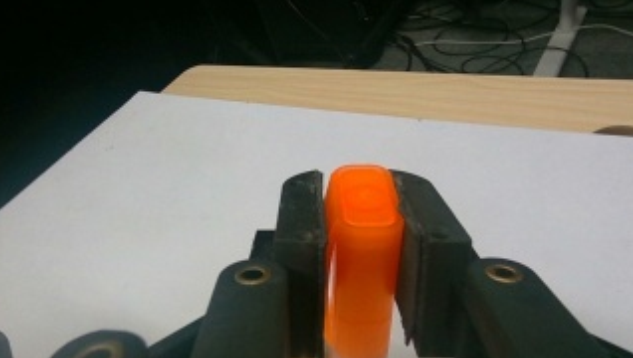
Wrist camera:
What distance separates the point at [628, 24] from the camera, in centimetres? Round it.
137 centimetres
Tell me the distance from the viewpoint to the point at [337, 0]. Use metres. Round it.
1.47 metres
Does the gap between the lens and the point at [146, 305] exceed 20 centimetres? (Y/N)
Y
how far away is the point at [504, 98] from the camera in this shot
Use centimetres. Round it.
38 centimetres
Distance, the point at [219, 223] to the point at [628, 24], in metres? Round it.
1.56 metres
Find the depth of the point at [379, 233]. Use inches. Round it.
3 inches
